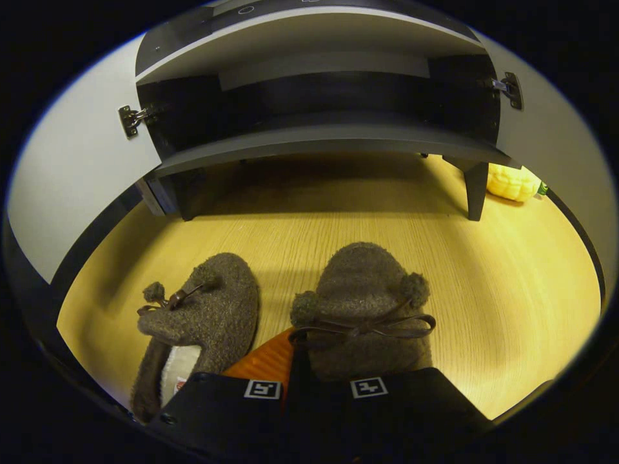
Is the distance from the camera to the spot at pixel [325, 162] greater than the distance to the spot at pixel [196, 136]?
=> Yep.
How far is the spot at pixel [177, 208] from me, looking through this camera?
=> 36.1 centimetres.
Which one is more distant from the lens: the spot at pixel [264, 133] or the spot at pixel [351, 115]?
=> The spot at pixel [351, 115].
